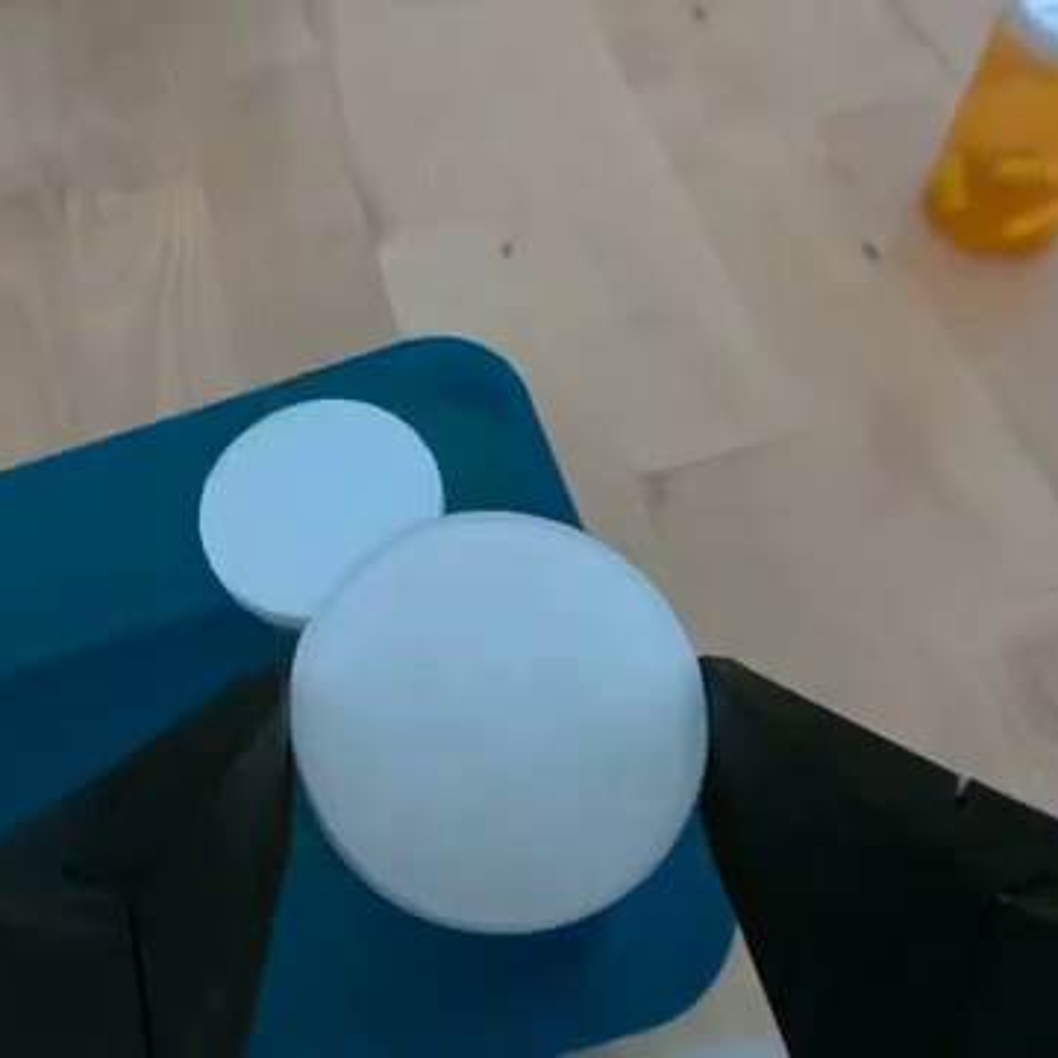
Width across the white cap near (498, 686), please. Use centimeters.
4.3
What depth would a depth sensor at the camera report for the white cap near (498, 686) in centimeters?
10.0
